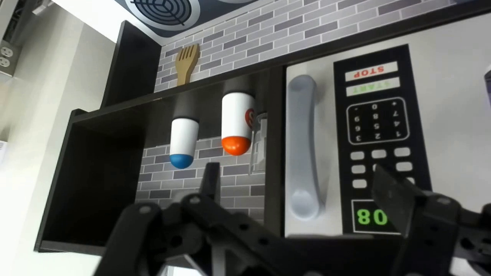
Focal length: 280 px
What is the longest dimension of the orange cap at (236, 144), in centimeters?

2.6cm.

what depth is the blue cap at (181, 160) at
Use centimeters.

33.4cm.

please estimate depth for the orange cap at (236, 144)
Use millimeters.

263mm.

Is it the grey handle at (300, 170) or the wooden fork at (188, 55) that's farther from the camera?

The wooden fork.

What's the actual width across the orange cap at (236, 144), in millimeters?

18mm.

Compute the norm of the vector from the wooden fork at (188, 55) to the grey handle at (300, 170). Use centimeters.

38.0cm.

